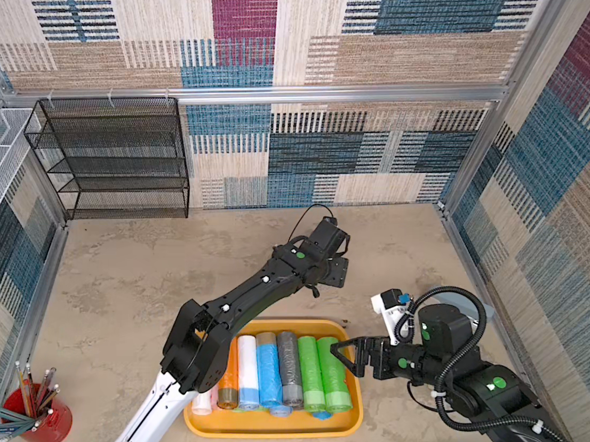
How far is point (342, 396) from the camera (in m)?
0.80
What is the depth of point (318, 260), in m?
0.77
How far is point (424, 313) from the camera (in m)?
0.61
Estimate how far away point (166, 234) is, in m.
1.18
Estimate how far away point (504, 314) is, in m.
1.03
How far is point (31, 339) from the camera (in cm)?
100.4
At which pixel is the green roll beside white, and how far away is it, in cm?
(313, 389), 80.6 cm
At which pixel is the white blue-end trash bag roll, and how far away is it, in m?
(247, 352), 0.862 m
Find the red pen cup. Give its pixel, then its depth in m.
(31, 410), 0.788 m
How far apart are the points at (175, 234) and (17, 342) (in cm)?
49.2
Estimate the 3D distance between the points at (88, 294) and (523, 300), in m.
1.07
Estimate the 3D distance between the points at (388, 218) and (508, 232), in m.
0.31
